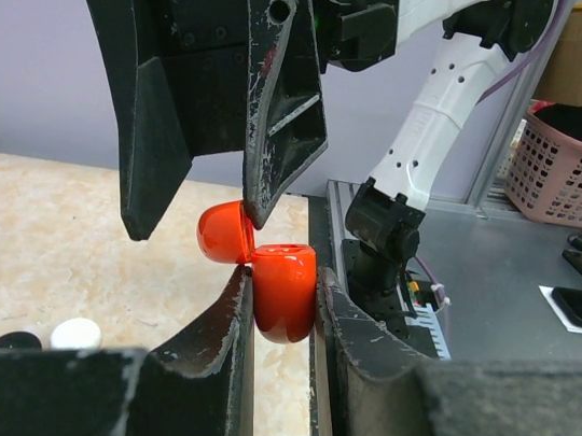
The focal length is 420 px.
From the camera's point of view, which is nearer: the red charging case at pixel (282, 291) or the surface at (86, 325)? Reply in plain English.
Between the red charging case at pixel (282, 291) and the surface at (86, 325), the one that comes first in depth is the red charging case at pixel (282, 291).
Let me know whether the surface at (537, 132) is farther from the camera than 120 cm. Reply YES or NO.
NO.
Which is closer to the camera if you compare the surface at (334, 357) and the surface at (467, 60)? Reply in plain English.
Between the surface at (334, 357) and the surface at (467, 60), the lens is nearest to the surface at (334, 357).
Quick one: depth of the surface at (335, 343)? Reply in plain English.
Looking through the camera, the surface at (335, 343) is about 8.3 cm away.
